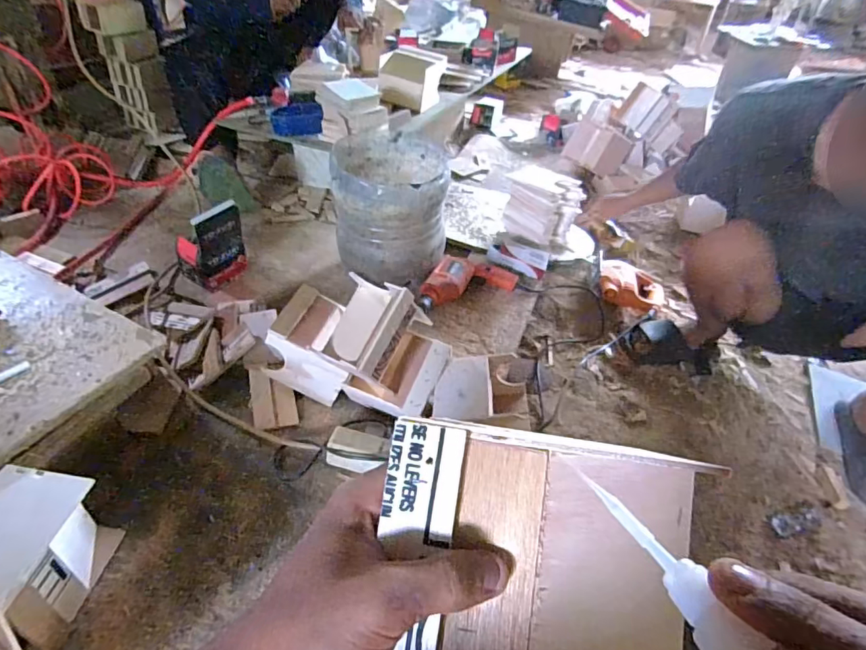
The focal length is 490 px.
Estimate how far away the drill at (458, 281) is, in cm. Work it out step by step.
Opposite edges: (418, 301), (518, 276)
True size ~ 23.2 cm
Size in pixels = sqrt((518 - 418)**2 + (301 - 276)**2) = 103 px
Distance from the camera = focal length * true size / size in pixels = 490 * 23.2 / 103 = 110.4 cm
